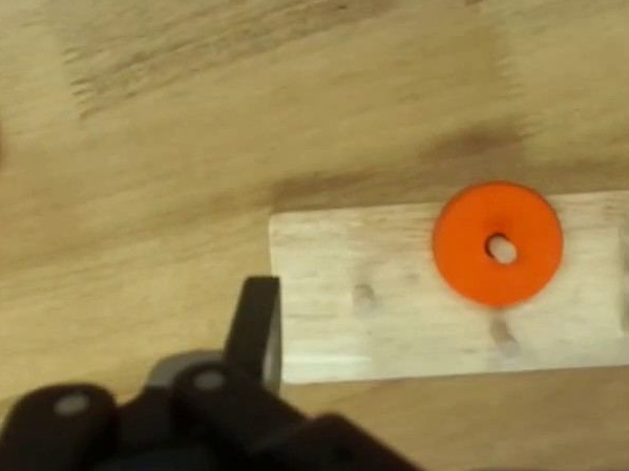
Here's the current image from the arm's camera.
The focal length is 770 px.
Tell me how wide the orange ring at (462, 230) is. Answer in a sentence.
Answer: Edge to edge, the orange ring at (462, 230) spans 3.8cm.
